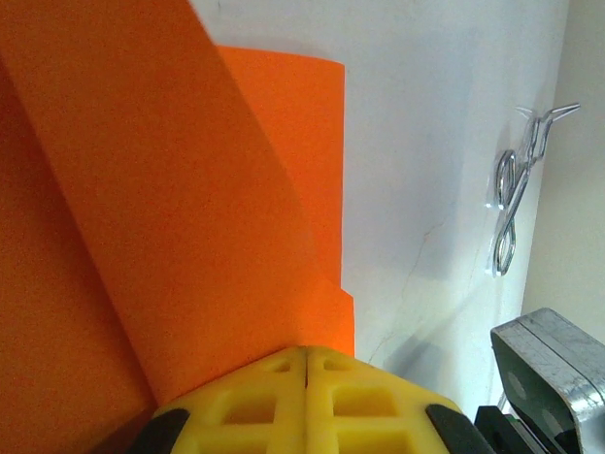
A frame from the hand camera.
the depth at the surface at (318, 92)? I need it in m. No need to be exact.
0.09
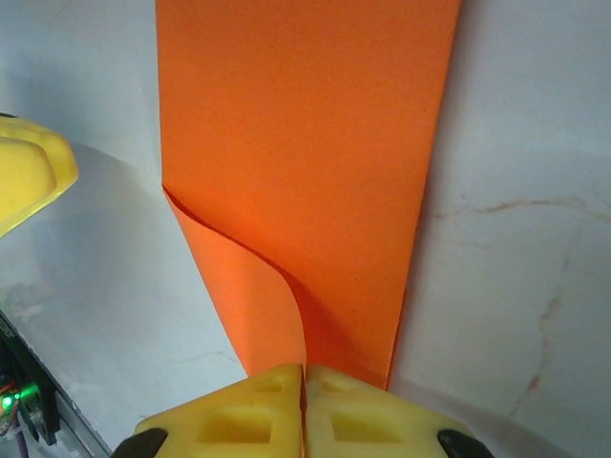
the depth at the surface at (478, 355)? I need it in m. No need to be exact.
0.09
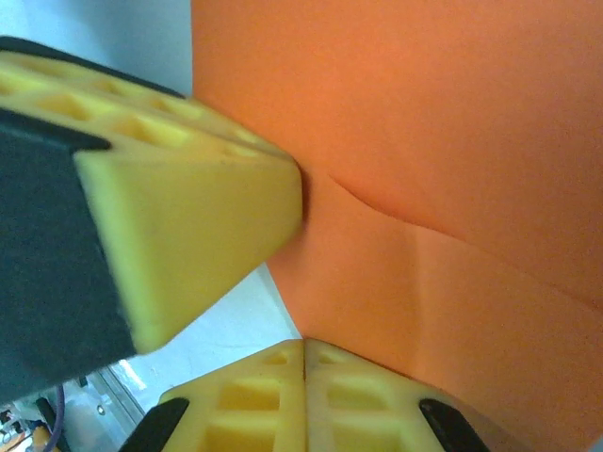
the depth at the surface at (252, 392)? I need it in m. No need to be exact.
0.07
